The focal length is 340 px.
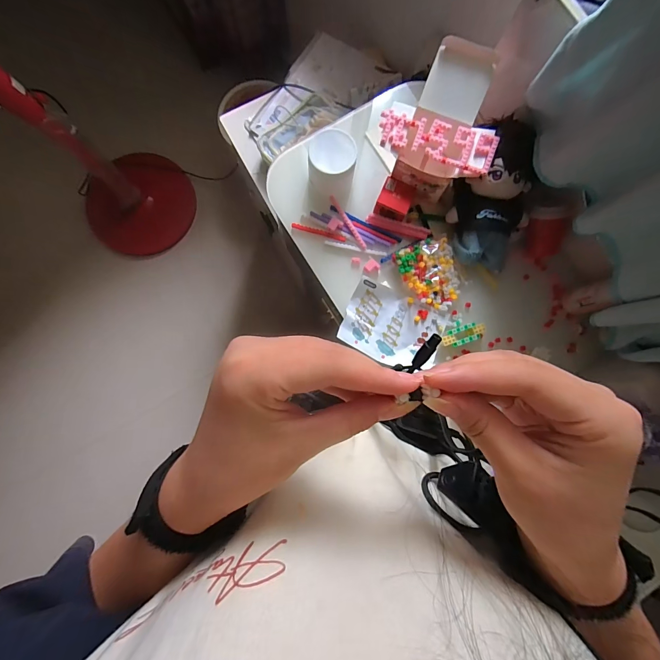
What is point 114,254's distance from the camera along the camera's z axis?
4.326 feet

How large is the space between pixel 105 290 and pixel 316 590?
4.683ft

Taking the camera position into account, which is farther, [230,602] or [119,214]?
[119,214]

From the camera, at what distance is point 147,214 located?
1284 mm

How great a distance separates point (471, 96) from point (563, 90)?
123mm

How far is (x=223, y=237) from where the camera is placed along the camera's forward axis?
4.501ft

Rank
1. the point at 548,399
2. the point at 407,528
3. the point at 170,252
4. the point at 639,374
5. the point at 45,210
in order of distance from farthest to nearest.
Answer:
the point at 170,252 > the point at 45,210 > the point at 639,374 > the point at 407,528 > the point at 548,399

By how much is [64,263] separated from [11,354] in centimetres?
35.8

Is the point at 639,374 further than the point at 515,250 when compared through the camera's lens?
No

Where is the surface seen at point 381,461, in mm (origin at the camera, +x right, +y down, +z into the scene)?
(43, 110, 280)

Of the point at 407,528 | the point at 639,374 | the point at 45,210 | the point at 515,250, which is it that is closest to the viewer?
the point at 407,528

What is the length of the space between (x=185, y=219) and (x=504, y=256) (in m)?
1.22

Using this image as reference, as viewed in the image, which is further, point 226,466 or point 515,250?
point 515,250

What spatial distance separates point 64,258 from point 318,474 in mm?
1424

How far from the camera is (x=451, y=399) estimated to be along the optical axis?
0.16m

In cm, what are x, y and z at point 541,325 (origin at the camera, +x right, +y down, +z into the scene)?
(36.6, -0.7, 58.1)

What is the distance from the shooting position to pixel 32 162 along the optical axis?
1064 mm

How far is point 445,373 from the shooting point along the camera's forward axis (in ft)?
0.52

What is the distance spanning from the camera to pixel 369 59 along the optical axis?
79.0 centimetres

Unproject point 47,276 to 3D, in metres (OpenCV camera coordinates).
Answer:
(-1.002, -0.191, 1.190)

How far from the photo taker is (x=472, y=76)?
488 mm

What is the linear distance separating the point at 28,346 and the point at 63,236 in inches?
15.98

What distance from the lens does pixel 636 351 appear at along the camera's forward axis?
0.52 meters
